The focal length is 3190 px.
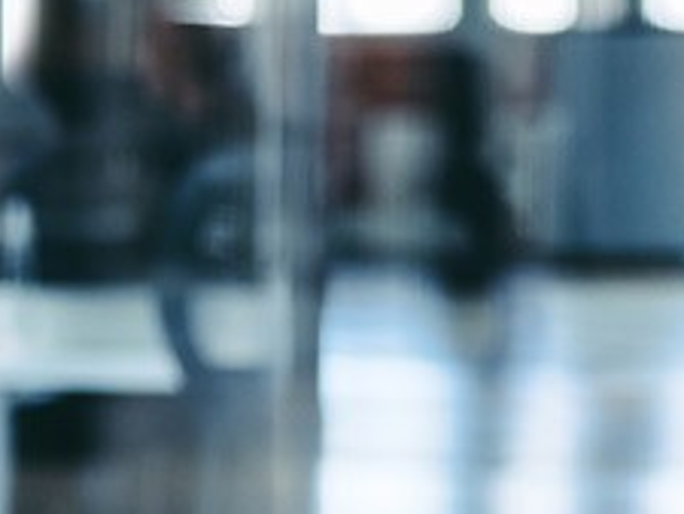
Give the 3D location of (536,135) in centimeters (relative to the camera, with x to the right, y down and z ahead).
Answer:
(41, -26, 707)

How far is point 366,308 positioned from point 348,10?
7.40ft

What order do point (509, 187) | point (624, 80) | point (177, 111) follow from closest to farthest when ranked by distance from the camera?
point (177, 111), point (624, 80), point (509, 187)

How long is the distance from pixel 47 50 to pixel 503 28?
3.38 meters

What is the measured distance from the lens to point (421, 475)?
7604 mm

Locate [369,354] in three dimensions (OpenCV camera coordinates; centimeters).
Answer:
(5, 20, 672)

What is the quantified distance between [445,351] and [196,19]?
4408 millimetres

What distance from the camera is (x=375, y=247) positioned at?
26.7 ft

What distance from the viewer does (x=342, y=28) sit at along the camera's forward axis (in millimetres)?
4797

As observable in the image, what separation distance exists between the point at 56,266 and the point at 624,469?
3.96 meters

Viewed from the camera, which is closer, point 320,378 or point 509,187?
point 320,378

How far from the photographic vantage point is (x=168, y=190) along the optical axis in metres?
4.22

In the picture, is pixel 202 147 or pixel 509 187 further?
pixel 509 187

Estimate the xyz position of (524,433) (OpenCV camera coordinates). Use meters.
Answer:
(0.49, 0.48, 8.89)

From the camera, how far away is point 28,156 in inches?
161

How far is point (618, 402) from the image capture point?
29.1 feet

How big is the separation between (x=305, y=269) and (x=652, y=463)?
3.79 m

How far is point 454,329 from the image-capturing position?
8.74m

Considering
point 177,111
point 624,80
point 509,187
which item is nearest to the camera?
point 177,111

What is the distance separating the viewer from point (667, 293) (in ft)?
18.3

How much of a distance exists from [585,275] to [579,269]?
0.36 feet

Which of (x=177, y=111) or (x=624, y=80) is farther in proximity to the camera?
(x=624, y=80)

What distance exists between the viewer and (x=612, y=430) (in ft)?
27.8
